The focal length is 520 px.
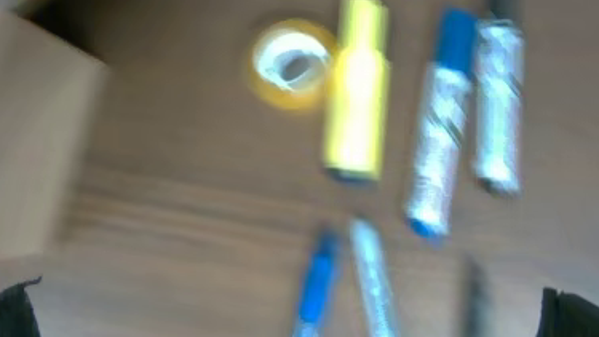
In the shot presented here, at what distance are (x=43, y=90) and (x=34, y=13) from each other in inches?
3.84

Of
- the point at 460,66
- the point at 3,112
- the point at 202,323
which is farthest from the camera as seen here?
the point at 202,323

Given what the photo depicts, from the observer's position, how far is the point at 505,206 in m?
0.32

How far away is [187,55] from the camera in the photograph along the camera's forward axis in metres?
0.35

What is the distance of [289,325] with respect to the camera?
13.03 inches

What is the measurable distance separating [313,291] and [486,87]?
0.545ft

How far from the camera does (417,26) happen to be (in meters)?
0.33

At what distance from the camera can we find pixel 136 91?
1.150 feet

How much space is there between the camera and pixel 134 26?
35.3 centimetres

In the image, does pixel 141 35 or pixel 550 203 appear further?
pixel 141 35

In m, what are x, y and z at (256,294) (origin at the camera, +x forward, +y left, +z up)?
(0.334, 0.027, -0.079)

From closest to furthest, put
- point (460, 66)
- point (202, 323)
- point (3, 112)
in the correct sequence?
1. point (3, 112)
2. point (460, 66)
3. point (202, 323)

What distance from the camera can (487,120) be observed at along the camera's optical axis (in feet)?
1.03

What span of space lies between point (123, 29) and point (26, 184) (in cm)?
12.2

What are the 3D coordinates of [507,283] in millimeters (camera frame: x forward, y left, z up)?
(317, -125, -68)

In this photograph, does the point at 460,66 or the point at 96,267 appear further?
the point at 96,267

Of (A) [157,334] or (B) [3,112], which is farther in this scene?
(A) [157,334]

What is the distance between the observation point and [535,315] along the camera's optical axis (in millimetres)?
315

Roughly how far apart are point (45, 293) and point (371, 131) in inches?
9.47

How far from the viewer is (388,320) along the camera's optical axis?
0.32 m

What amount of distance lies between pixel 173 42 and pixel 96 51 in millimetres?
56

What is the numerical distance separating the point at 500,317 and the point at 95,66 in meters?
0.31

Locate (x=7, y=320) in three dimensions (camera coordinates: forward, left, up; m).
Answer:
(0.086, 0.048, -0.025)
